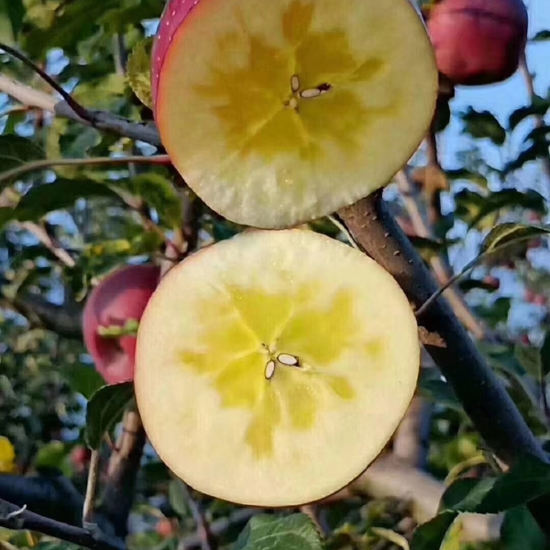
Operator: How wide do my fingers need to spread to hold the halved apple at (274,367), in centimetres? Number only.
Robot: 9.3
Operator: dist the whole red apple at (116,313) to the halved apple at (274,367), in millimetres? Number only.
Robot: 259
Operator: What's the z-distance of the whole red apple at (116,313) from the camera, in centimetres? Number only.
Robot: 76.7
